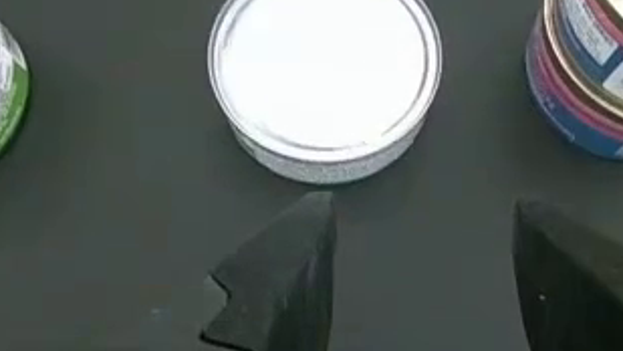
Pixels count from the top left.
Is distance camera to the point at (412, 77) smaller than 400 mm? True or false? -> true
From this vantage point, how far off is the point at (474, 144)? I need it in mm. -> About 258 mm from the camera.
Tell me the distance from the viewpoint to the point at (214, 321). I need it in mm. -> It's 67 mm away.
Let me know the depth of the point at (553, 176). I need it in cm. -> Roughly 25.3 cm.
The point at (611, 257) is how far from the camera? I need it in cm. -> 8.0 cm.
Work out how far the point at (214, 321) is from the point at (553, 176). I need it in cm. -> I get 21.4 cm.
